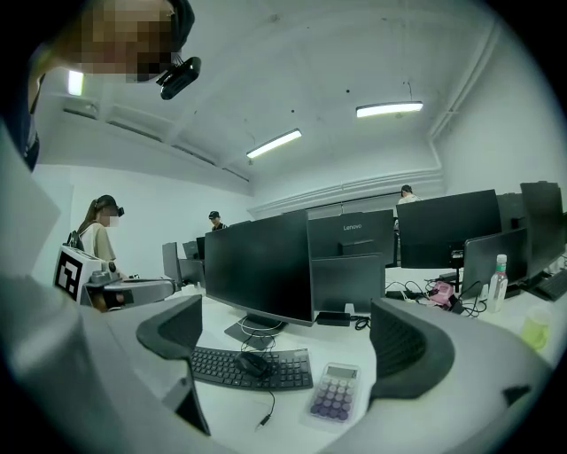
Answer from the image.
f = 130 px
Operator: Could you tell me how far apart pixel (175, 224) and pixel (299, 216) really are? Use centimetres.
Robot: 262.0cm
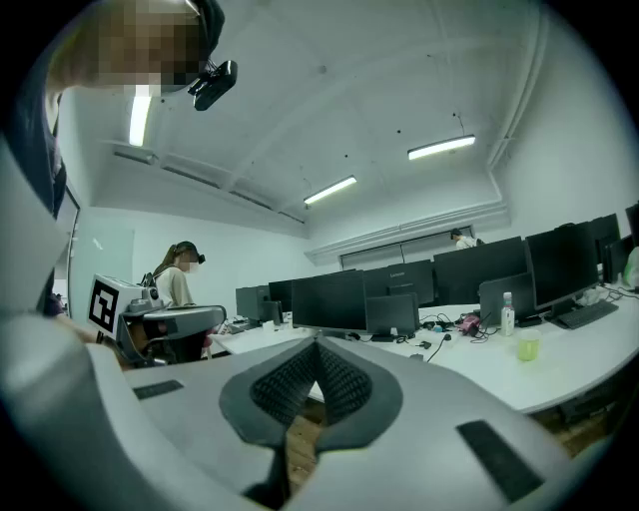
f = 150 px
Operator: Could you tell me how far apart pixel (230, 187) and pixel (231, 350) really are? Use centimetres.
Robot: 316.1cm
